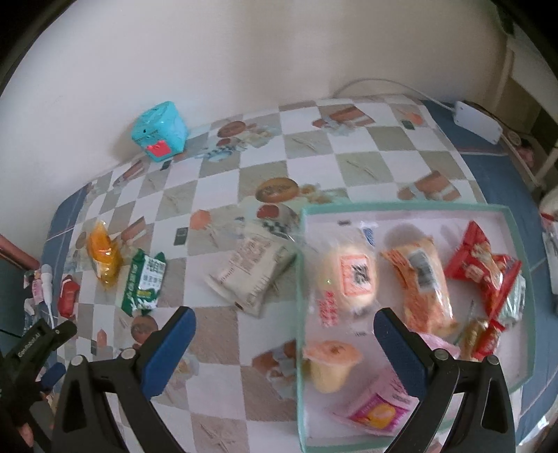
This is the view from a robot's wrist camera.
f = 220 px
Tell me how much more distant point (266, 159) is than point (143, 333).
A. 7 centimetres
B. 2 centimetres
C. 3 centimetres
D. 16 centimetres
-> A
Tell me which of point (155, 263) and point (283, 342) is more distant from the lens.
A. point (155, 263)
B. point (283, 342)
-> A
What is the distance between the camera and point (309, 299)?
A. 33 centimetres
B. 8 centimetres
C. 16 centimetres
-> C
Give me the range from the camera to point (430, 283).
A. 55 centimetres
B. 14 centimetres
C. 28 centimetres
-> B
